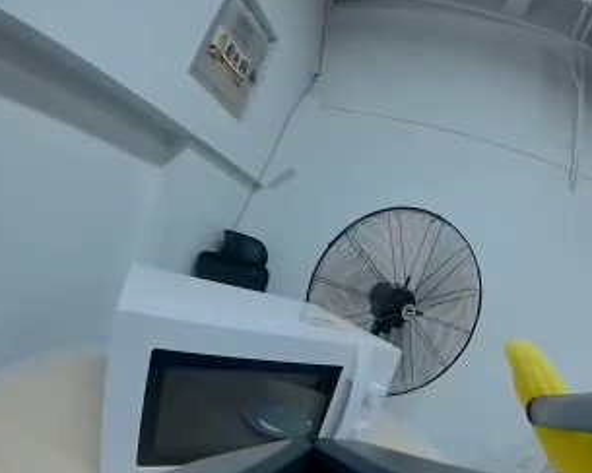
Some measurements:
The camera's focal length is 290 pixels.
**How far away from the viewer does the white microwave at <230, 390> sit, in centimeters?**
31.9 cm

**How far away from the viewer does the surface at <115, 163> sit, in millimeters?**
1061 mm

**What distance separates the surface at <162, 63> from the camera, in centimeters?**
97.4 cm

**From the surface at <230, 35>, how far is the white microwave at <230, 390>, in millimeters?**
1489 mm

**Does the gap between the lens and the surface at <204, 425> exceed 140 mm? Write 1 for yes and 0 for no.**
1

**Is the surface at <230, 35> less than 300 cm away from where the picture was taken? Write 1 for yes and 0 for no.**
1

